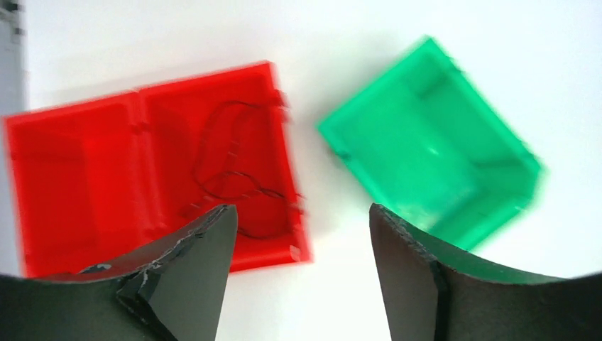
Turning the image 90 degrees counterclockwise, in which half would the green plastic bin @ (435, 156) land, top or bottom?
Top
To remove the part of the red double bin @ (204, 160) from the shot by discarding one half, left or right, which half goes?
Left
